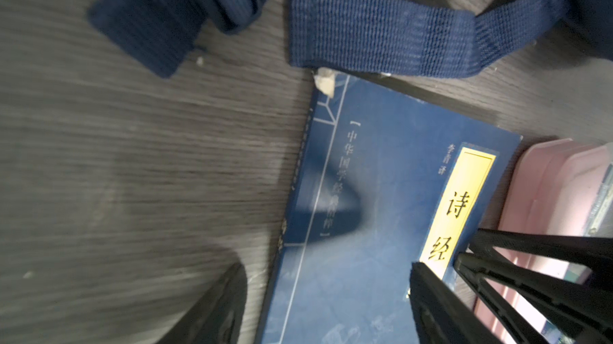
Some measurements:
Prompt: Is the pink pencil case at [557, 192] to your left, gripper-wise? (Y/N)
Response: N

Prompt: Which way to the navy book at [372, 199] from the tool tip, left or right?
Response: right

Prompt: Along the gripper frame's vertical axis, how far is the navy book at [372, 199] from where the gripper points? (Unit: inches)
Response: up: 1.0 in

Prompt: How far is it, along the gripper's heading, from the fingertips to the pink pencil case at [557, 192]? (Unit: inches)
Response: 2.3 in

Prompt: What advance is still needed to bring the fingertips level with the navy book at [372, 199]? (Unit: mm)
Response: 18 mm

